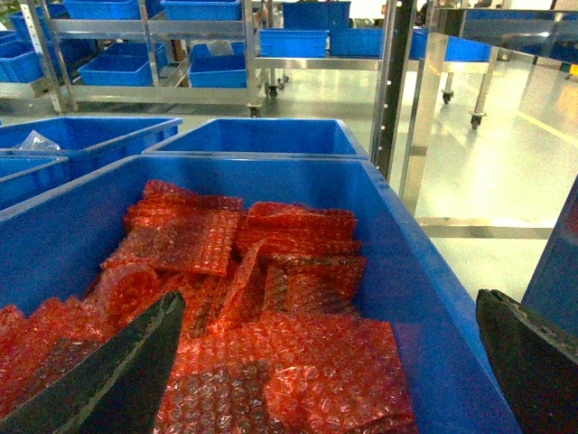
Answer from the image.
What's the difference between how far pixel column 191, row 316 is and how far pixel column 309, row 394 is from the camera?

about 4.0 in

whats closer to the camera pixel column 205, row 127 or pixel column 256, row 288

pixel column 256, row 288

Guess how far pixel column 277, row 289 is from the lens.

about 14.5 in

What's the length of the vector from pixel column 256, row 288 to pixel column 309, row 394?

about 6.2 in

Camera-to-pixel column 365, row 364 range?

about 9.3 in

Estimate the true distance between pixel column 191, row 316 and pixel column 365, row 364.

about 6.3 in

